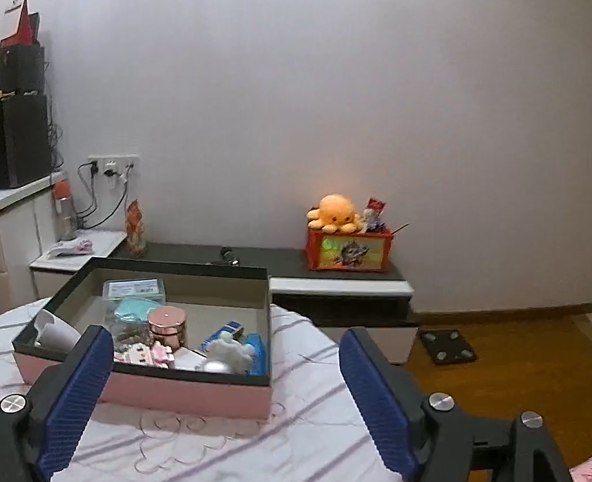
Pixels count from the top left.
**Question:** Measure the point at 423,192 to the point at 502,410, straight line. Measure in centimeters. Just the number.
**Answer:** 102

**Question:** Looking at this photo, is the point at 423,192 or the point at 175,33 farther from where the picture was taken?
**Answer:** point at 423,192

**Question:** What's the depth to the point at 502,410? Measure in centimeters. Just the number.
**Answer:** 119

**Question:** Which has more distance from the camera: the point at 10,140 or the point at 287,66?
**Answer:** point at 287,66

